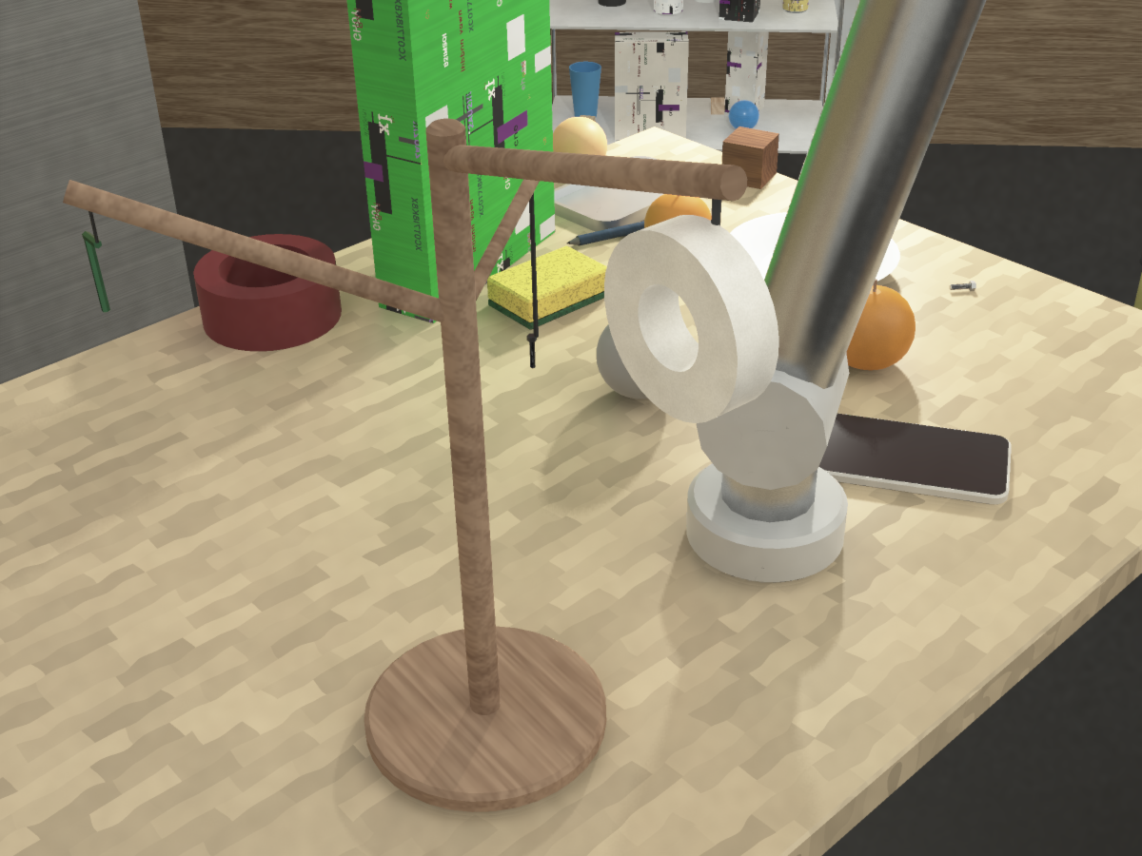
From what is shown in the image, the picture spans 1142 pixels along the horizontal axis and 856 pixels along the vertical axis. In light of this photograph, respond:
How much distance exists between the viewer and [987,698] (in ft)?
2.786

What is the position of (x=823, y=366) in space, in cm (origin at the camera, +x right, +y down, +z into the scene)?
(14.8, -3.6, 84.4)

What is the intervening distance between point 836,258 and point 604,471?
0.926 feet

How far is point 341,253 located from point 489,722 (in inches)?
24.46

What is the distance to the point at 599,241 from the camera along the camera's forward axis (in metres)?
1.311

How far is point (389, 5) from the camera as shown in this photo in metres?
1.053

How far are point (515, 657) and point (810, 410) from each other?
225 mm

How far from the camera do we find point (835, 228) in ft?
2.576

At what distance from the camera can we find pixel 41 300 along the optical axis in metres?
2.472

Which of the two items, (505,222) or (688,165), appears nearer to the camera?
(688,165)

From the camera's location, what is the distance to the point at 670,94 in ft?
10.101

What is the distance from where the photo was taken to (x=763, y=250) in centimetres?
128.0

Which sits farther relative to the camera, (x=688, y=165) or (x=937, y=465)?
(x=937, y=465)

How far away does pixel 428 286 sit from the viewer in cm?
117.5

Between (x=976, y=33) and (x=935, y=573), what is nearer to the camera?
(x=935, y=573)

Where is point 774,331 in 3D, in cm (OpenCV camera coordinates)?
(6.8, -3.2, 48.1)

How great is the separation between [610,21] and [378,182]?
197.1cm
